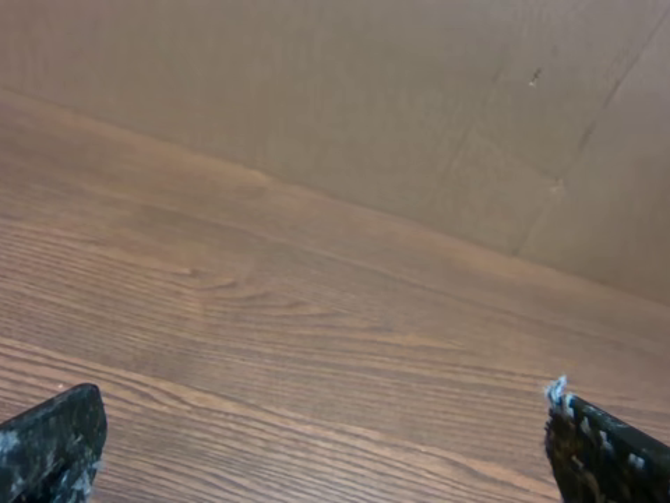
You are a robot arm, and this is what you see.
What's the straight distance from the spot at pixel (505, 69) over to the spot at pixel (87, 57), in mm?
514 millimetres

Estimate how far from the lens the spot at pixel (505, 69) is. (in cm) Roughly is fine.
55 centimetres

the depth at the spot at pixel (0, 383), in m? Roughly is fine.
0.25 metres

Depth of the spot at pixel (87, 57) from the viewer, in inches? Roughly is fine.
22 inches

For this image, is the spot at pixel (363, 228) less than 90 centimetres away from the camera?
yes

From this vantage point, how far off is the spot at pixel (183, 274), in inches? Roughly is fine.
15 inches

